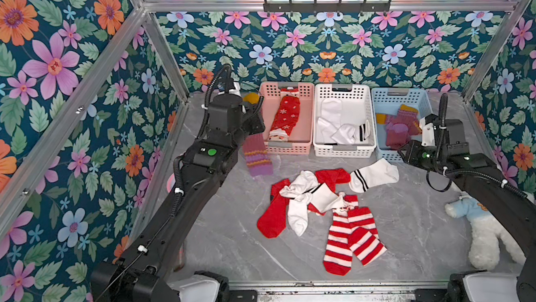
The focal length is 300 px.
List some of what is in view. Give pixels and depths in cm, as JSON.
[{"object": "white ribbed sock", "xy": [305, 190], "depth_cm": 92.1}, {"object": "white sock black stripes", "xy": [364, 129], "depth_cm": 107.7}, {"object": "white folded sock", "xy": [382, 172], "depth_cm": 99.1}, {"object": "white plastic basket", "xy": [343, 126], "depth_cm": 110.3}, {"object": "black hook rail", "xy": [339, 7], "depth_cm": 93.2}]
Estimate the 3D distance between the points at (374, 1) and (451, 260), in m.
0.804
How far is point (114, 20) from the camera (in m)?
0.849
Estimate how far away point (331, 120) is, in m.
1.126
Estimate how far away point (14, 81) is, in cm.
57.0
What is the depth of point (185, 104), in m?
1.228
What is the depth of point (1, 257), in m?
0.546
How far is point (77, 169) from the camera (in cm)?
72.6
